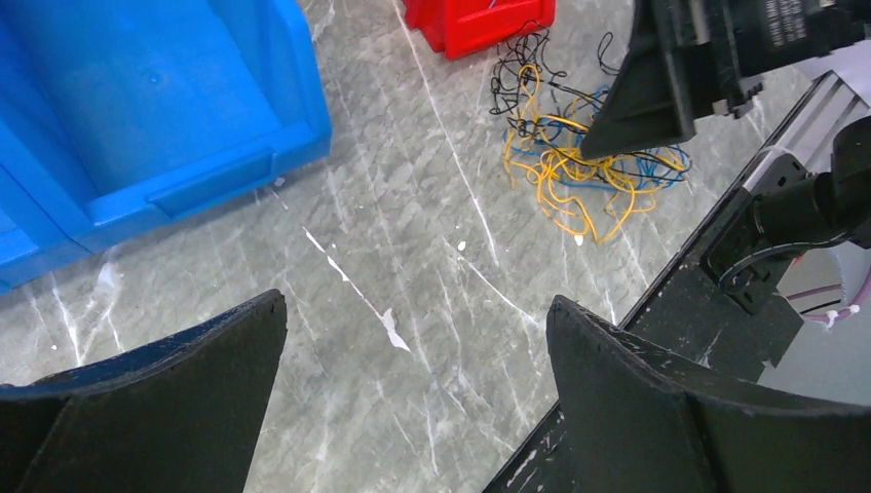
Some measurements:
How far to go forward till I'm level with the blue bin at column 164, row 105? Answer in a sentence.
Projected onto the approach axis, the distance from the fingertips to the blue bin at column 164, row 105 comes to 19.1 centimeters.
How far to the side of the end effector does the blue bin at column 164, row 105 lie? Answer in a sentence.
For the fingers to line up with the blue bin at column 164, row 105, the hand should shift 18.5 centimeters left.
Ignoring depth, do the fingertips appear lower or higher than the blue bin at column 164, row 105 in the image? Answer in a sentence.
In the image, the fingertips appear lower than the blue bin at column 164, row 105.
